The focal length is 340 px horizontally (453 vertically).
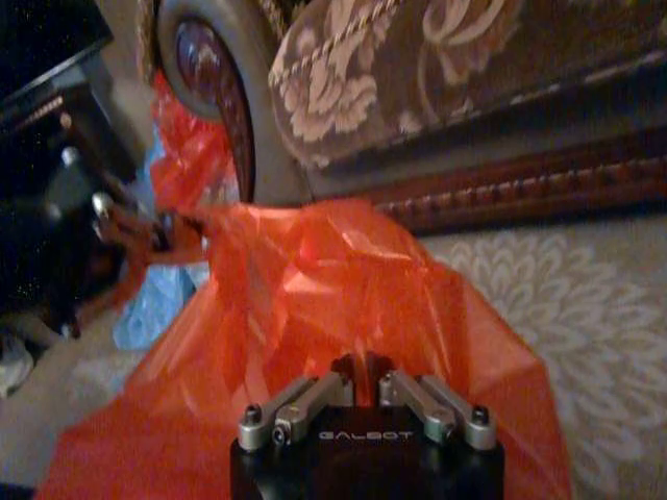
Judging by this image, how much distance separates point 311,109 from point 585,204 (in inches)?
19.24

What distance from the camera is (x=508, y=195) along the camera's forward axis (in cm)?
61.5

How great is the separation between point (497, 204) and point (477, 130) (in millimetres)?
114

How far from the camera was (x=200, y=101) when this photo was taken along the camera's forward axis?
0.812 meters

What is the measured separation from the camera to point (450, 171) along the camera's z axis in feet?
2.145

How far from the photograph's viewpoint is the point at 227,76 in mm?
746

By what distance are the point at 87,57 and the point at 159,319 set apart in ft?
4.776

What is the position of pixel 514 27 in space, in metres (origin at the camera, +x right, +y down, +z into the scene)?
(0.227, -0.220, 0.432)

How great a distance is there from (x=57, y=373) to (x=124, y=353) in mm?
336

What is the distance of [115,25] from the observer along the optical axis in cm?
177.4

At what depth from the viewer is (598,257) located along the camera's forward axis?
581 mm

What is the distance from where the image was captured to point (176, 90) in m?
0.817

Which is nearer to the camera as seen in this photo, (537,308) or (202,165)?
(537,308)

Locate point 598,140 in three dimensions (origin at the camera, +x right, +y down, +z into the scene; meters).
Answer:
(0.410, -0.137, 0.528)

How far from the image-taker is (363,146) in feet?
1.989

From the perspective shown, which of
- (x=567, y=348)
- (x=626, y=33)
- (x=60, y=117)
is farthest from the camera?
(x=60, y=117)

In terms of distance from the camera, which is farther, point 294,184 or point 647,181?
point 294,184
